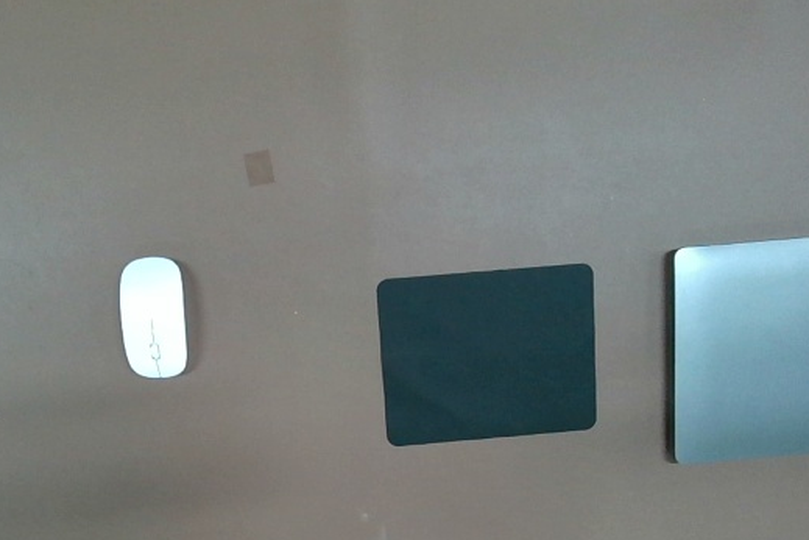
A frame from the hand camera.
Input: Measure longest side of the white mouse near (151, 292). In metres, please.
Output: 0.112 metres
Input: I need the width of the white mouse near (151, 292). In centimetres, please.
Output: 5.8 centimetres
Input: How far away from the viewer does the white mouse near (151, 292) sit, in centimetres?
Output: 55.6 centimetres
